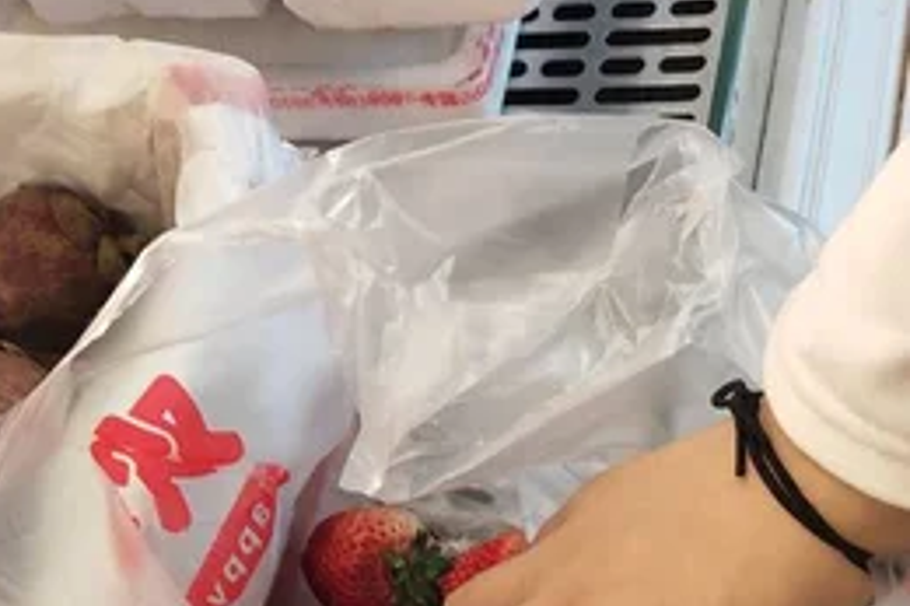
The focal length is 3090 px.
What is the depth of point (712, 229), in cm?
108.1
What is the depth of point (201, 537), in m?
1.033
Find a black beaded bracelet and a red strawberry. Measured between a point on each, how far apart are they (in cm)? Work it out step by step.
Black beaded bracelet: pixel (778, 471), depth: about 92.3 cm
Red strawberry: pixel (376, 569), depth: about 108.8 cm
Offset in the image plane: about 12.3 cm
Depth offset = 108.8 - 92.3 = 16.5 cm
Total distance = sqrt(offset in the image plane^2 + depth offset^2) = sqrt(12.3^2 + 16.5^2) = 20.6 cm
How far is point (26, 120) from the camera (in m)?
1.131
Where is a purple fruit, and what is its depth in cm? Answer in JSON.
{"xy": [47, 260], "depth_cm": 114.1}
